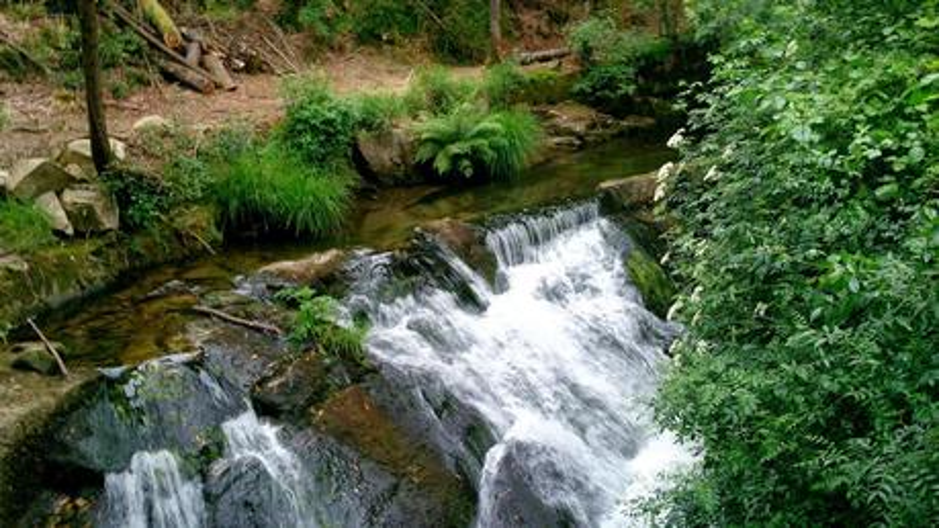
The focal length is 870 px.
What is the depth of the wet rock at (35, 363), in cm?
628.5
